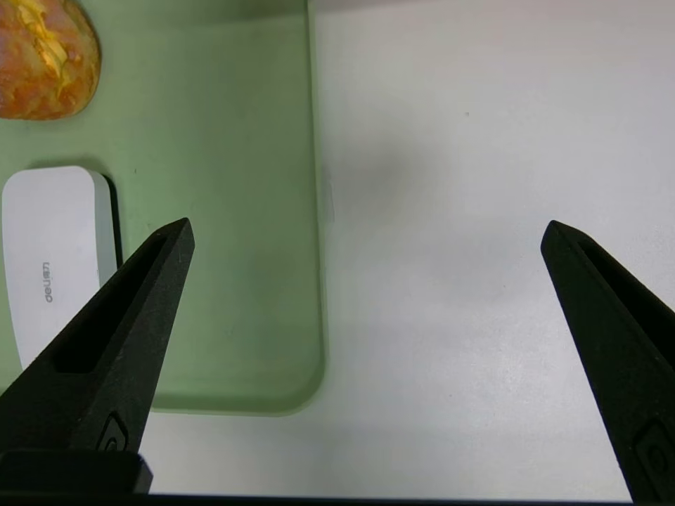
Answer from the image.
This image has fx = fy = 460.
**Question:** Pixel (x=29, y=221) to the orange-pink bun at (x=16, y=57), how far? Answer in a sentence.
**Answer:** The distance of pixel (x=29, y=221) from the orange-pink bun at (x=16, y=57) is about 86 millimeters.

**Question:** Can you tell me whether the green tray at (x=225, y=211) or pixel (x=131, y=369) is closer to the camera? Answer in a sentence.
**Answer:** Comparing how far the green tray at (x=225, y=211) and pixel (x=131, y=369) are from the camera, the nearer is pixel (x=131, y=369).

**Question:** Please tell me the depth of pixel (x=457, y=462) as seen from the camera. Answer in a sentence.
**Answer:** The distance between the lens and pixel (x=457, y=462) is 263 millimeters.

